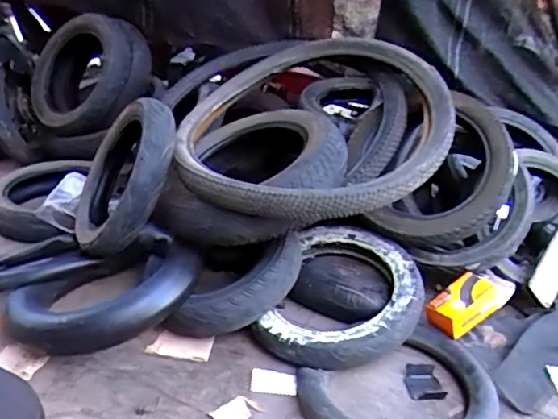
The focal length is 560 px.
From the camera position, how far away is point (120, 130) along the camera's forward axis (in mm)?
1274

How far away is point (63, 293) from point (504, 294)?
89.6cm

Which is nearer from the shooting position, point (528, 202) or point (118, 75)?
point (528, 202)

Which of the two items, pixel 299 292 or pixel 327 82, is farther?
pixel 327 82

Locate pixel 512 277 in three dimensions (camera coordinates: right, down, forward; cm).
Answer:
(49.9, 14.6, 120.4)

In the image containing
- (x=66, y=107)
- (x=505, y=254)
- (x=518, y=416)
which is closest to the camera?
(x=518, y=416)

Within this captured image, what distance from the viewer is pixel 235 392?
99.8cm

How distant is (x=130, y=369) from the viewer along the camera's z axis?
1.03 m

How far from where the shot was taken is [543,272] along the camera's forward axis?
4.047 feet

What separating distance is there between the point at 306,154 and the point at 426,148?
0.25 m

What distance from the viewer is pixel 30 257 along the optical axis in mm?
1248

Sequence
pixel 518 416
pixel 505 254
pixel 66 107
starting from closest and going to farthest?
pixel 518 416, pixel 505 254, pixel 66 107

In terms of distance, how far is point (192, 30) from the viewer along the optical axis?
5.272ft

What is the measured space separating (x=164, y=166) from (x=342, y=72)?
678mm

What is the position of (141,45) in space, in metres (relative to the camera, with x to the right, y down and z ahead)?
(-0.401, -0.479, 1.645)

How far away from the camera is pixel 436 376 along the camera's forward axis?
104.5 cm

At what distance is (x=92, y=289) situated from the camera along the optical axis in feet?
3.84

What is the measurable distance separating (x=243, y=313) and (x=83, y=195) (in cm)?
53.1

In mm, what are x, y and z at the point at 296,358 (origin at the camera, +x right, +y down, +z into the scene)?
(32, 273, 1028)

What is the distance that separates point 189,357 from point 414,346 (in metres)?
0.43

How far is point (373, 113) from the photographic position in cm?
127.9

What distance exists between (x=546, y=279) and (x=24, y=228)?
1213 mm

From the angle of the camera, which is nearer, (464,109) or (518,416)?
(518,416)
